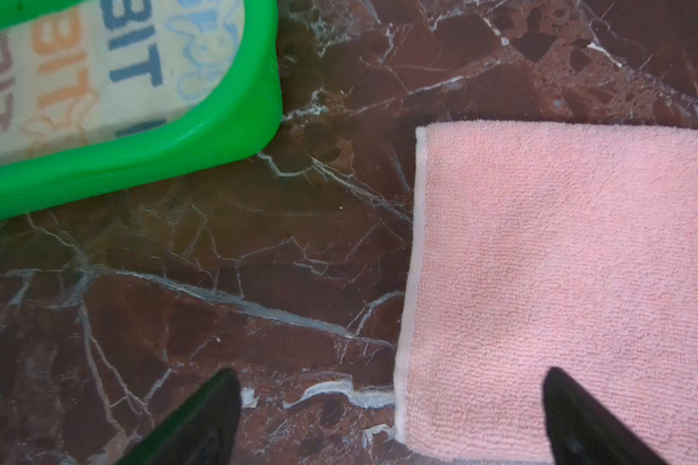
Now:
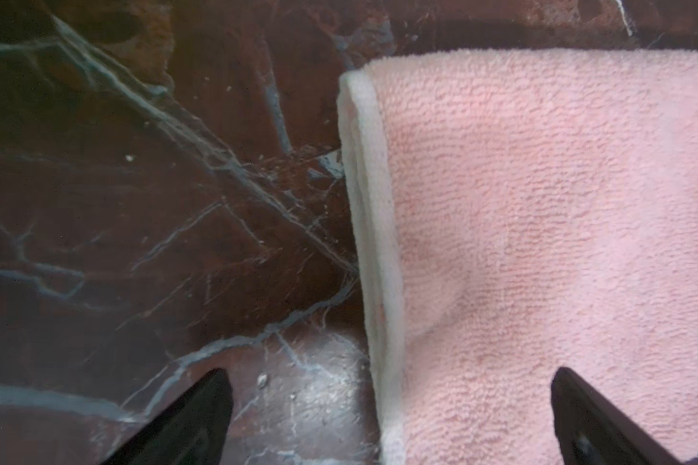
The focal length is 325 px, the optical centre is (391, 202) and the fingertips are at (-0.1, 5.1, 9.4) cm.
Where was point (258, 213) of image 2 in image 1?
[397, 224]
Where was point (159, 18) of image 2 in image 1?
[347, 146]
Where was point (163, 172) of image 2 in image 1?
[354, 211]
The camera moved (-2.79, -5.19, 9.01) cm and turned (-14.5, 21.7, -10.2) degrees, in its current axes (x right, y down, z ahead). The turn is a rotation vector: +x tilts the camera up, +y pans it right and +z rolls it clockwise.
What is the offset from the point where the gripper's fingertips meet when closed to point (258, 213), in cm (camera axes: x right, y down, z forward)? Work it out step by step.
Same point in image 1: (397, 224)
Lens distortion: small
Corrected for the turn = (397, 224) rotated by (14.5, -21.7, 10.2) degrees = (271, 128)
Disparity in y = 128 − 213 = -85 px
Pixels from centre = 128 − 202 = -74 px
Depth = (focal length × move down − pixels from centre × move ahead) / disparity = (325 × (-5.19) − (-74) × 9.01) / (-85) = (-1686.75 − (-666.74)) / (-85) = -1020.01 / (-85) = 12.0 cm
Right of the camera = (x − centre x) × depth / focal length = (258 − 391) × 12.0 / 325 = -4.9 cm
Down from the camera = (y − centre y) × depth / focal length = (213 − 202) × 12.0 / 325 = 0.4 cm
Offset = (right, down, depth) − fingertips = (-4.9, 0.4, 12.0) − (-0.1, 5.1, 9.4) = (-4.8, -4.7, 2.6) cm
Would the fingertips close on that exact spot? no
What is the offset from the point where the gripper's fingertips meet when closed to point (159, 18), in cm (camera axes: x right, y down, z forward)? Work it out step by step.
Same point in image 1: (347, 146)
Lens distortion: small
Corrected for the turn = (347, 146) rotated by (14.5, -21.7, 10.2) degrees = (219, 19)
Disparity in x = 219 − 159 = 60 px
Pixels from centre = 219 − 391 = -172 px
Depth = (focal length × move right − pixels from centre × move ahead) / disparity = (325 × (-2.79) − (-172) × 9.01) / 60 = (-906.75 − (-1549.72)) / 60 = 642.97 / 60 = 10.7 cm
Right of the camera ≈ -7.6 cm
Down from the camera ≈ -5.7 cm
Offset = (right, down, depth) − fingertips = (-7.6, -5.7, 10.7) − (-0.1, 5.1, 9.4) = (-7.5, -10.8, 1.3) cm
Would the fingertips close on that exact spot? no
